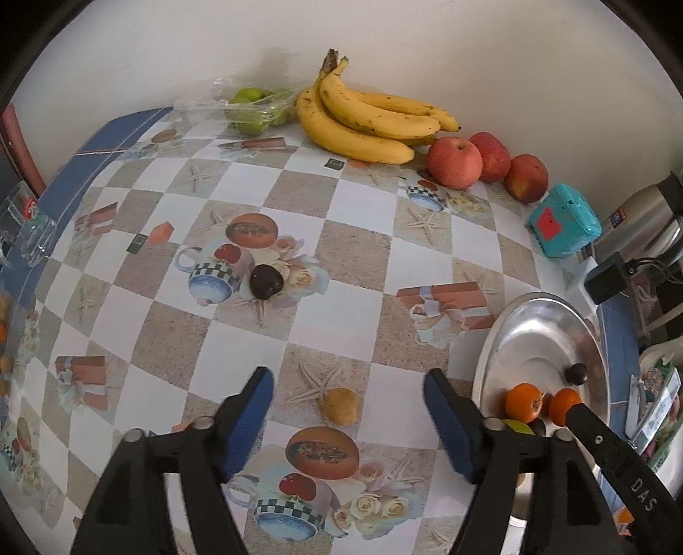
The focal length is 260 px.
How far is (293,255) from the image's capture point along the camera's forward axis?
22.6cm

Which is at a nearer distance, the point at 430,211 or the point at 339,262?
the point at 339,262

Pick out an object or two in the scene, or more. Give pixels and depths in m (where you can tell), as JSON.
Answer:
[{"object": "glass mug", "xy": [30, 230]}, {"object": "small brown fruit", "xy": [340, 405], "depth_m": 0.162}, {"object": "dark plum", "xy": [266, 280], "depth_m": 0.193}]

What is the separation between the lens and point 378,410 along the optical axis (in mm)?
183

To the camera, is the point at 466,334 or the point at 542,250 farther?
the point at 542,250

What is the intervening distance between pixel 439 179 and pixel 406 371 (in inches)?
9.22

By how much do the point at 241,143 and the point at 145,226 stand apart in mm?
166

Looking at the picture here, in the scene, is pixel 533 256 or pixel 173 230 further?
pixel 533 256

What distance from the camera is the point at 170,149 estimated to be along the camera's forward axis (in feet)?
0.880

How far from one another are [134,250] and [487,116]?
515 millimetres

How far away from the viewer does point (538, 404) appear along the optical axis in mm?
165

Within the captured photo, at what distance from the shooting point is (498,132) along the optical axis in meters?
0.311

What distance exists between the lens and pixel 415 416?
184 mm

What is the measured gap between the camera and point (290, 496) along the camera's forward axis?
14.5cm

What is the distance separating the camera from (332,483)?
15.4 cm

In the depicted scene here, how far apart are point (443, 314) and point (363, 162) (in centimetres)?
20.7

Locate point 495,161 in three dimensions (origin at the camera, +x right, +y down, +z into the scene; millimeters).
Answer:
(209, -193, 284)

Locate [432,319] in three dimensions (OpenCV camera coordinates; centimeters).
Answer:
(7.5, 1.6, 21.8)
